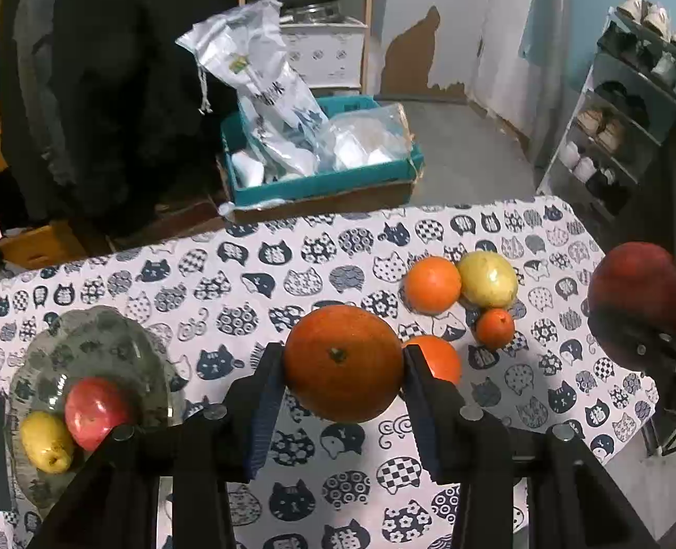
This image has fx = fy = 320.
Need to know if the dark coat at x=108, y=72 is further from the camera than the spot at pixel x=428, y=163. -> no
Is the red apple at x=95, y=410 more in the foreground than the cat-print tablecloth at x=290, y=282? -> yes
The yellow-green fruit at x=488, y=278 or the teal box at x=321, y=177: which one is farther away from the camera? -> the teal box
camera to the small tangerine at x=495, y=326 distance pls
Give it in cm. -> 31 cm
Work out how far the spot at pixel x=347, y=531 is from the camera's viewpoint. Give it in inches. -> 8 in
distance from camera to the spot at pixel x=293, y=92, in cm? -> 56 cm
